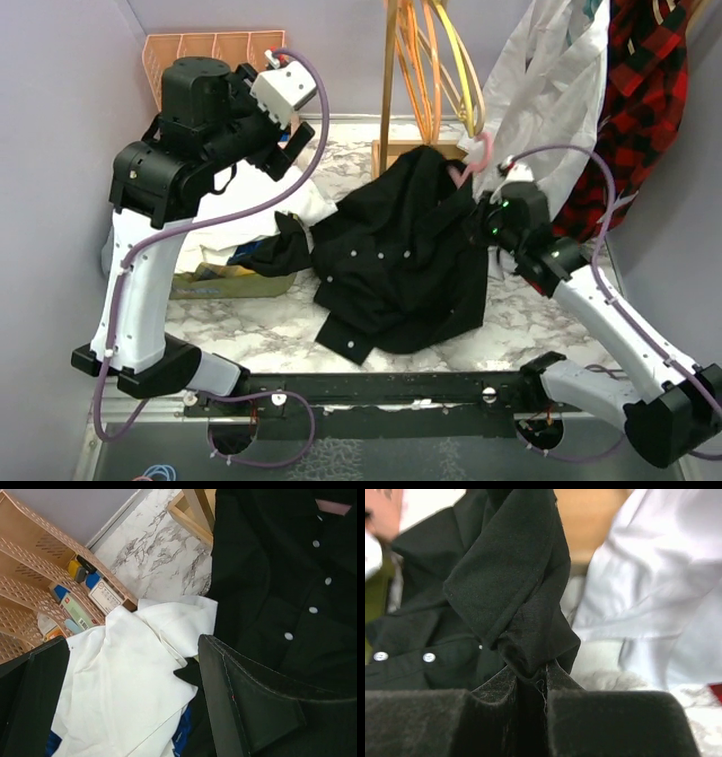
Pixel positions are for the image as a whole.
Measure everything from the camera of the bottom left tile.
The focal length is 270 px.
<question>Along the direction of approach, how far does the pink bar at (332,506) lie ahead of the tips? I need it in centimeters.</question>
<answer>Around 28.7 cm.</answer>
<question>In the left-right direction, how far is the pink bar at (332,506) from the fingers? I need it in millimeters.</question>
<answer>Right by 293 mm.</answer>
